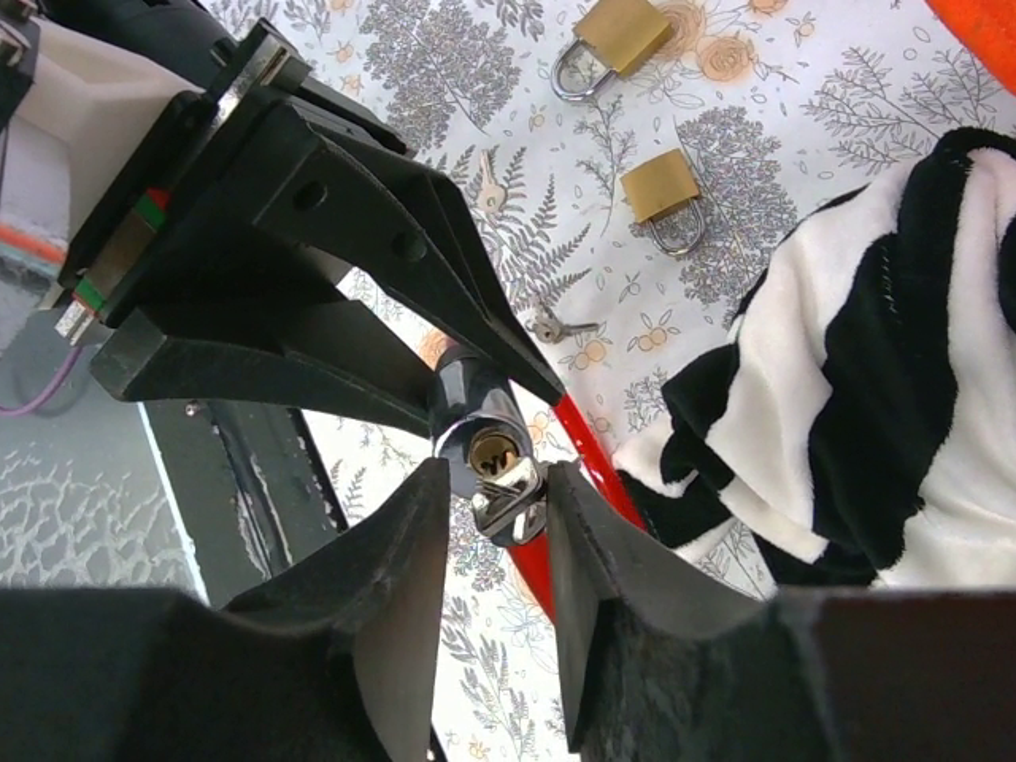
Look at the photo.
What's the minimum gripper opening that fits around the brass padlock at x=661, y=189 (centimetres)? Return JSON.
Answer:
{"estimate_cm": 4}
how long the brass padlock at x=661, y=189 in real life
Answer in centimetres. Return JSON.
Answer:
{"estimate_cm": 6}
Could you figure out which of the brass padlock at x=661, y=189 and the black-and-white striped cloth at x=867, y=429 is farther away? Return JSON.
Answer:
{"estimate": "brass padlock"}
